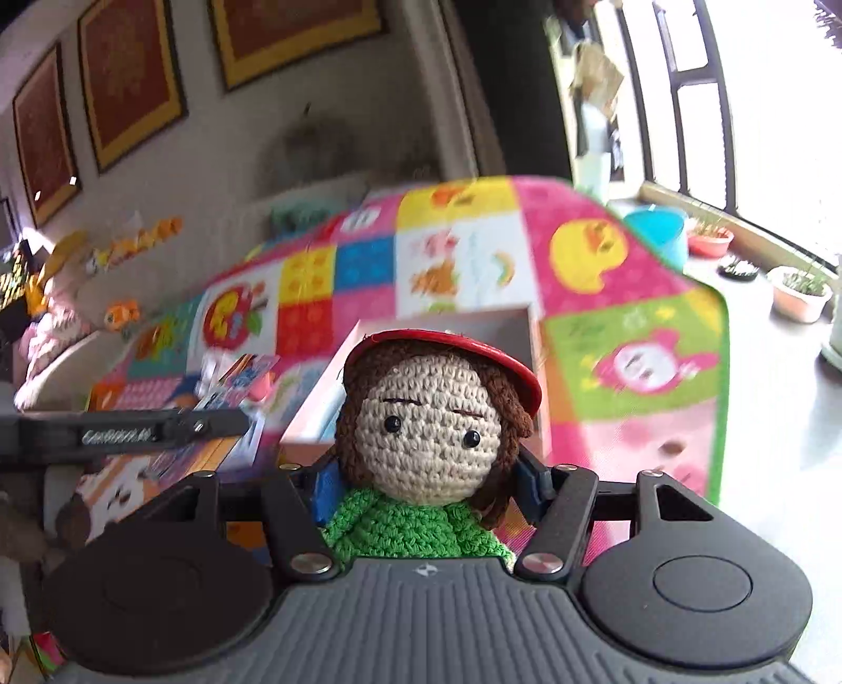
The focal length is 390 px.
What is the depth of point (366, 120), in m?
1.219
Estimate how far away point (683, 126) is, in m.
2.120
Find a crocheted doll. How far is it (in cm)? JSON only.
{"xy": [437, 412], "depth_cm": 10.9}
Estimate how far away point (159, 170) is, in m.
1.336
